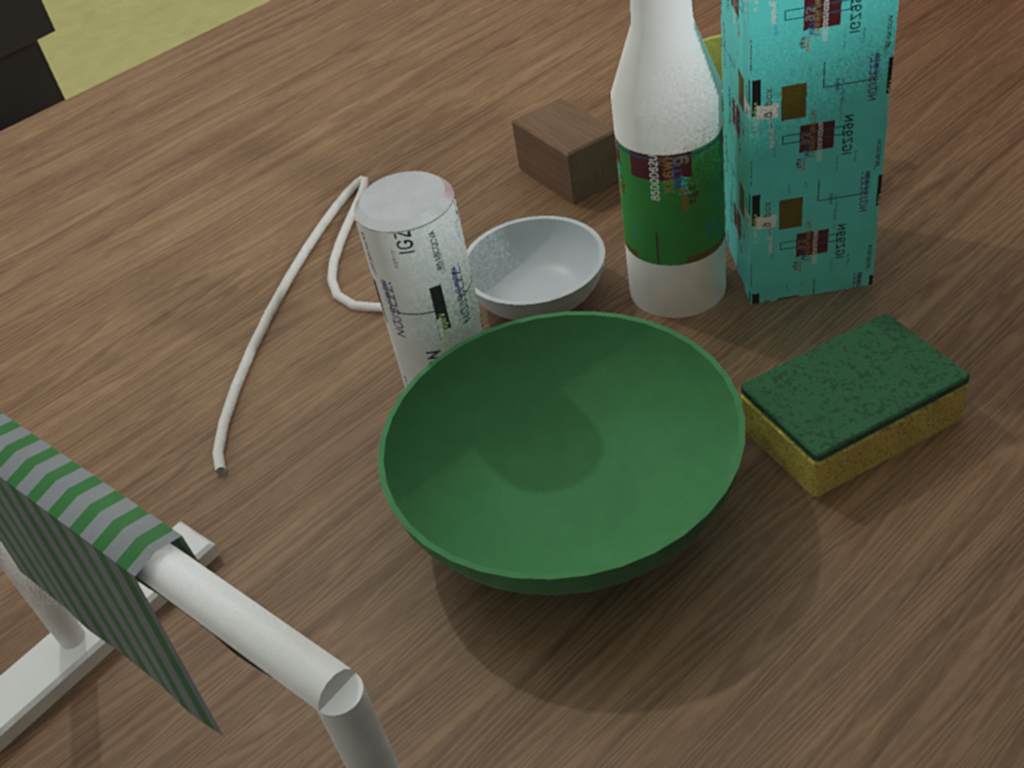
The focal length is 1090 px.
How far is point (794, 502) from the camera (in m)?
0.551
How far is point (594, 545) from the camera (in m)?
0.544
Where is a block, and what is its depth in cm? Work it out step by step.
Position in the image: (566, 150)
Opposite edges: (544, 183), (589, 114)
Span in pixels = sqrt((589 - 544)^2 + (183 - 114)^2) = 82 px
True span: about 5.8 cm
Depth = focal length * true span / span in pixels = 1090 * 5.8 / 82 = 77.1 cm
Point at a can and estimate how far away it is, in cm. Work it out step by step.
Position in the image: (418, 266)
Opposite edges: (395, 174), (447, 349)
Span in pixels = sqrt((447 - 395)^2 + (349 - 174)^2) = 183 px
True span: about 9.8 cm
Depth = focal length * true span / span in pixels = 1090 * 9.8 / 183 = 58.4 cm
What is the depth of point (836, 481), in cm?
54.8
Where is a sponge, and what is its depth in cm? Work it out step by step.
Position in the image: (853, 403)
Opposite edges: (764, 449), (941, 353)
Span in pixels = sqrt((941 - 764)^2 + (449 - 353)^2) = 201 px
True span: about 10.4 cm
Depth = focal length * true span / span in pixels = 1090 * 10.4 / 201 = 56.4 cm
